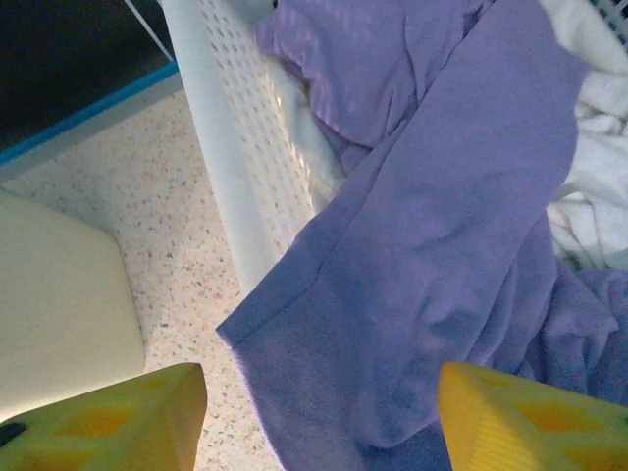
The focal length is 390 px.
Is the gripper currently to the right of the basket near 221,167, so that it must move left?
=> Yes
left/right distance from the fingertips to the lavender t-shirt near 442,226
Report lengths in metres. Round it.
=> Right 0.06m
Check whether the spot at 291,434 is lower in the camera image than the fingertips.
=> Yes
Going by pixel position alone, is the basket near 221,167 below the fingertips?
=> No
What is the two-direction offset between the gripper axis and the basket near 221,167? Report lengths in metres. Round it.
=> Left 0.04m; up 0.03m
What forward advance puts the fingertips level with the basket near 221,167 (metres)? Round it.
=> 0.08m
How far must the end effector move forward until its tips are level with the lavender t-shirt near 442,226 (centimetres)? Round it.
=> 9cm
